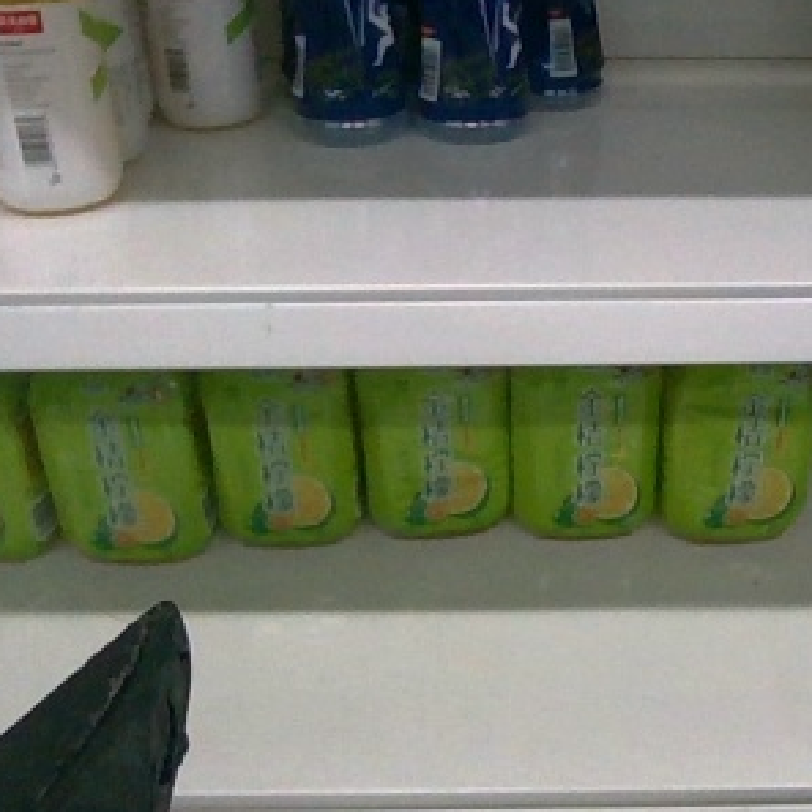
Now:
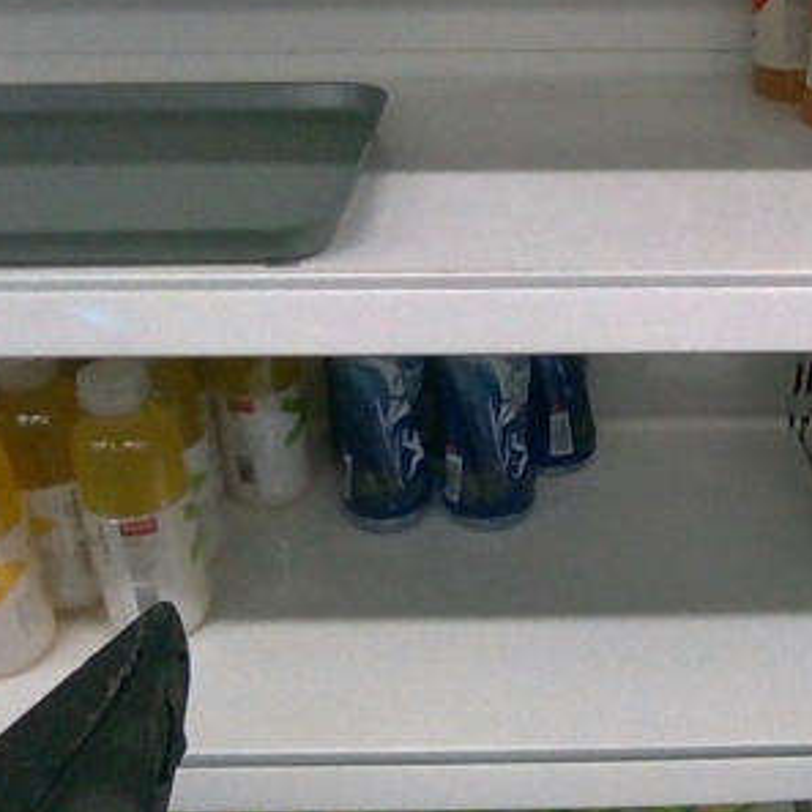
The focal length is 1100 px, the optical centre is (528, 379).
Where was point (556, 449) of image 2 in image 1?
[556, 68]
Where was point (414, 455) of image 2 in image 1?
[381, 37]
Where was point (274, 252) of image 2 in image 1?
out of view
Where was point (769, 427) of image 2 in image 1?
[810, 79]
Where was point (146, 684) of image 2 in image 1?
on the gripper
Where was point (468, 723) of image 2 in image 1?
[444, 271]
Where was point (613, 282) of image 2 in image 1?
out of view
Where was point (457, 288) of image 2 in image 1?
out of view
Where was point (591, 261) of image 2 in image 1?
out of view
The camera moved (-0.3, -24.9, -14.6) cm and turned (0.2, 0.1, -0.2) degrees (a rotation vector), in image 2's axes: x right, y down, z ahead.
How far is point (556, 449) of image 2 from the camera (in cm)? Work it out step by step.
Match in image 1: (556, 68)
Lens distortion: small
Without the rotation = (556, 68) rotated by (-0.2, -0.1, 0.2) degrees = (555, 72)
Parallax in y = 72 − 449 = -377 px
Pixels from centre = 72 − 379 = -307 px
Depth = (focal length × move down − pixels from centre × move ahead) / parallax = (1100 × (-24.9) − (-307) × (-14.6)) / (-377) = (-27390 − 4482.2) / (-377) = -31872.2 / (-377) = 84.5 cm
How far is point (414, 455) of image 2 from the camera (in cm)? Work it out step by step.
Match in image 1: (381, 37)
Lens distortion: small
Without the rotation = (381, 37) rotated by (-0.2, -0.1, 0.2) degrees = (380, 41)
Parallax in y = 41 − 455 = -414 px
Pixels from centre = 41 − 379 = -338 px
Depth = (focal length × move down − pixels from centre × move ahead) / parallax = (1100 × (-24.9) − (-338) × (-14.6)) / (-414) = (-27390 − 4934.8) / (-414) = -32324.8 / (-414) = 78.1 cm
